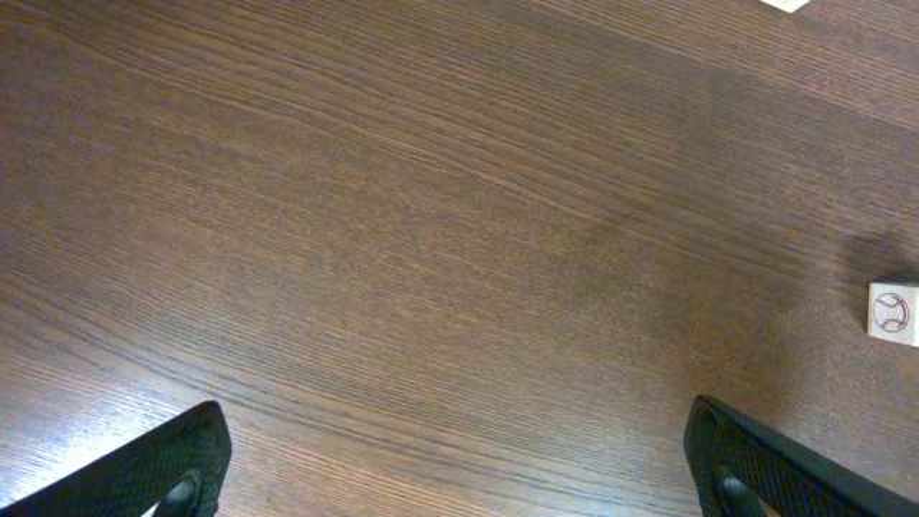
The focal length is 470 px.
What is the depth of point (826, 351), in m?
0.266
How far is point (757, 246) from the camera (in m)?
0.265
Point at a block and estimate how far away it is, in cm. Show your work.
Location: (892, 296)
Edge pixels: (893, 285), (893, 341)
Size in the image = 341 - 285 = 56 px
Real size ≈ 3.0 cm
Depth = focal length · real size / size in the image = 470 · 3.0 / 56 = 25.2 cm
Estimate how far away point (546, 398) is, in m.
0.268
